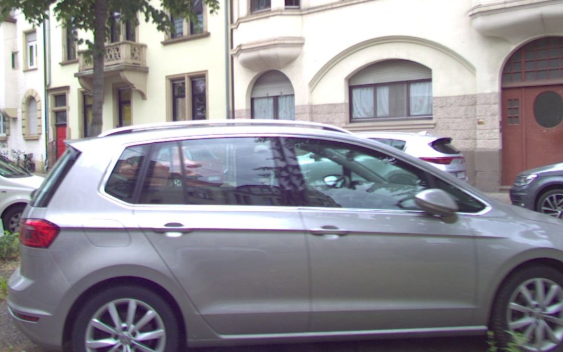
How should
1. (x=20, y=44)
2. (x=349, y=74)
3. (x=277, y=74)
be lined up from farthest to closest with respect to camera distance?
1. (x=20, y=44)
2. (x=277, y=74)
3. (x=349, y=74)

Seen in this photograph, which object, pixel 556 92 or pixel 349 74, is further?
pixel 349 74

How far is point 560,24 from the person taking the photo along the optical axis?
41.9 ft

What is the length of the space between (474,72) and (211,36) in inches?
363

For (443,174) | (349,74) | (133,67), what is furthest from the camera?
(133,67)

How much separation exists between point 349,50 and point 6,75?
20.0m

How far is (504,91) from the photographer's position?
45.5 ft

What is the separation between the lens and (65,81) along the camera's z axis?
24220mm

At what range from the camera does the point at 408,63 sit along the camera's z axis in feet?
50.3

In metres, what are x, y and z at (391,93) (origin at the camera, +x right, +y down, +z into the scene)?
(3.16, -2.36, 15.78)

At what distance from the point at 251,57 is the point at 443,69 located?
5.93 metres

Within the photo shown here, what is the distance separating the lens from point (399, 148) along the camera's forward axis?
3.55 metres

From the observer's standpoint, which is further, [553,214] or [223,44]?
[223,44]

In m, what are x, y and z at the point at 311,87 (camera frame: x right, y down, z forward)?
(0.91, -2.73, 16.61)

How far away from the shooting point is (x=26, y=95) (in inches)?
1030

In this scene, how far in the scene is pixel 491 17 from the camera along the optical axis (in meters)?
13.1

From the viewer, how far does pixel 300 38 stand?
54.2ft

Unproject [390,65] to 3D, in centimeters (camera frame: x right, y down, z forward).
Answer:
(312, -316, 1562)

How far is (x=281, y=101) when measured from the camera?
17672 millimetres

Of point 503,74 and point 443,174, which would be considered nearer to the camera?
point 443,174

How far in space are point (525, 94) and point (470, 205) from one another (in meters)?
11.4

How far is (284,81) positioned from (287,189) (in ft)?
47.6

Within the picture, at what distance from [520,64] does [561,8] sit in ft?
5.59
